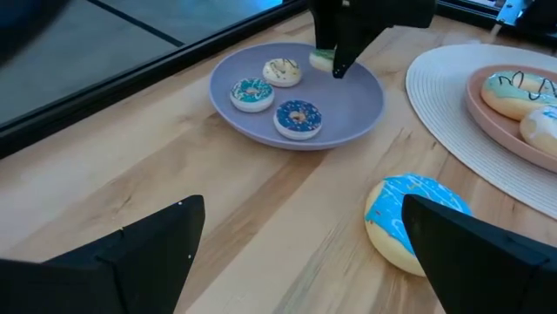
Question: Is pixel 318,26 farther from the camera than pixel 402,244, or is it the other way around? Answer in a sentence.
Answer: It's pixel 318,26.

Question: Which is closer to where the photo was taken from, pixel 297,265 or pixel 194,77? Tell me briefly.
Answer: Pixel 297,265.

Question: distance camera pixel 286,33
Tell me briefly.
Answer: Approximately 44 cm.

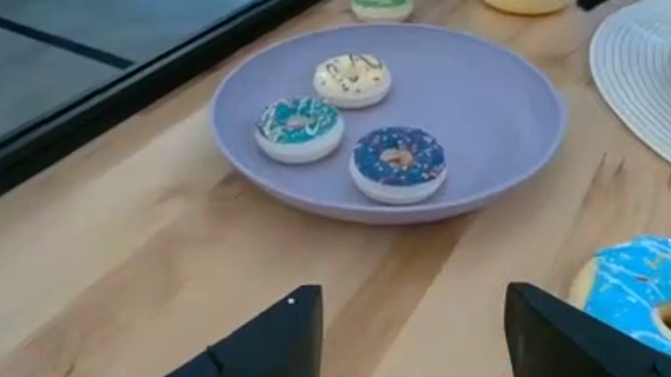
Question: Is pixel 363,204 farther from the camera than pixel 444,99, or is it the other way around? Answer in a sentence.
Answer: It's pixel 444,99.

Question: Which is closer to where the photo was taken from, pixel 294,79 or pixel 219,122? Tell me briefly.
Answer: Pixel 219,122.

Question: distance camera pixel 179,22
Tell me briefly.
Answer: Approximately 223 cm.

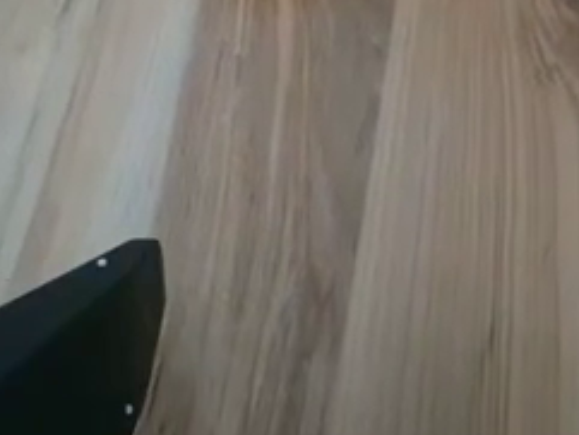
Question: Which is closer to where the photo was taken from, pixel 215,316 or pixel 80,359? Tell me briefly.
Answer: Pixel 80,359.

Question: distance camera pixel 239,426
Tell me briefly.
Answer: Approximately 12 cm.

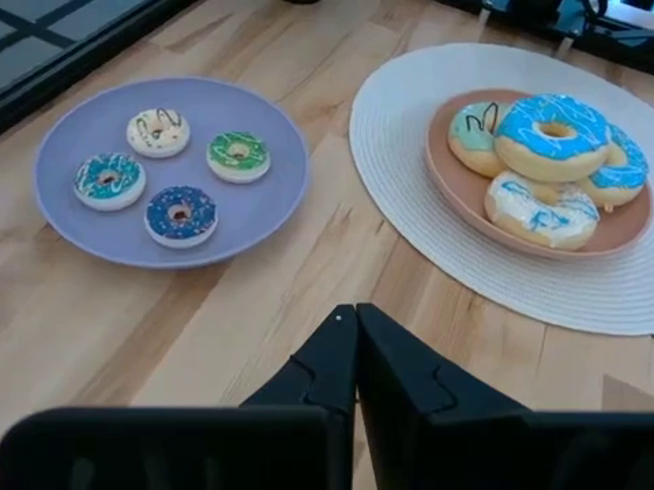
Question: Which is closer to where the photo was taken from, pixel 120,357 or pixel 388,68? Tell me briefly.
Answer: Pixel 120,357.

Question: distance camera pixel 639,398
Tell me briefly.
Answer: Approximately 29 cm.

